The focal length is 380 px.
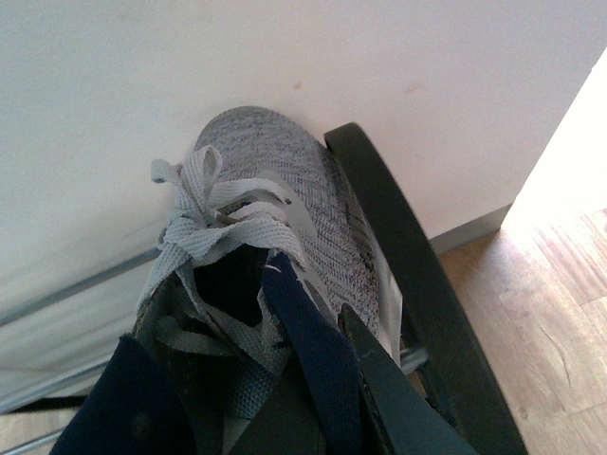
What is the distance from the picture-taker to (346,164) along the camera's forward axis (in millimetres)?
159

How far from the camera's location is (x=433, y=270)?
0.130 metres

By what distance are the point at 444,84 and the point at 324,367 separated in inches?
10.56

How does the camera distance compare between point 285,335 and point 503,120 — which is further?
point 503,120

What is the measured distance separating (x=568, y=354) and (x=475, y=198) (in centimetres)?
32.2

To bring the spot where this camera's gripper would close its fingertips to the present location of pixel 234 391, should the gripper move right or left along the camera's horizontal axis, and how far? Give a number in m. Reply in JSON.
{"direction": "left", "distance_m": 0.025}

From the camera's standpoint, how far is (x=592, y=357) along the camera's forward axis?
23.30 inches

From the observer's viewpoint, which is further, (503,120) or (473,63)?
(503,120)

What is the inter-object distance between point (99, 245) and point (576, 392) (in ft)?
2.282

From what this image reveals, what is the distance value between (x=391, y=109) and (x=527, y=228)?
0.533 meters

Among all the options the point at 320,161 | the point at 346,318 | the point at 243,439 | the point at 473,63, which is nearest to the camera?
the point at 243,439

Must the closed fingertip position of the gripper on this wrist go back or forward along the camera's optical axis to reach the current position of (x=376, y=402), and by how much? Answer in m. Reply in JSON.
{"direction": "back", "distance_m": 0.036}

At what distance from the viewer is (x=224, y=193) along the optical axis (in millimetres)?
105

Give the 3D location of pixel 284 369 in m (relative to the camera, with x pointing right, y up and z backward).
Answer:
(-0.004, -0.026, -0.070)

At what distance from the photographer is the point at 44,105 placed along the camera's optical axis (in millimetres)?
184

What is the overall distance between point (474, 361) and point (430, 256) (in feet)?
0.120

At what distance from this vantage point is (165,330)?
93 millimetres

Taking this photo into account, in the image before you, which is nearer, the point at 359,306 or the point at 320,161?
the point at 359,306

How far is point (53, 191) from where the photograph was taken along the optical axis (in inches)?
9.15

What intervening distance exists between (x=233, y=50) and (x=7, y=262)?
0.753ft

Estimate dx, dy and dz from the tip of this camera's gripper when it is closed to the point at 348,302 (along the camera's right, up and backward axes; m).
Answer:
(0.007, -0.001, -0.024)

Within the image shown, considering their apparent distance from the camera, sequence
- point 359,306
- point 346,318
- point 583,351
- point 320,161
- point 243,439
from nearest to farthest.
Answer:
1. point 243,439
2. point 346,318
3. point 359,306
4. point 320,161
5. point 583,351

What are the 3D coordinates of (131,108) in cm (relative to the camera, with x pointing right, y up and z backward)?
(-9.3, 6.6, -20.1)

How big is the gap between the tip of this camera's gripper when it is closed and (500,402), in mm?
65

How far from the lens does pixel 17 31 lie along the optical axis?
154 mm

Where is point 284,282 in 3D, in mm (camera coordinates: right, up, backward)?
(-4, -11, -79)

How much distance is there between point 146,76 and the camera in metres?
0.189
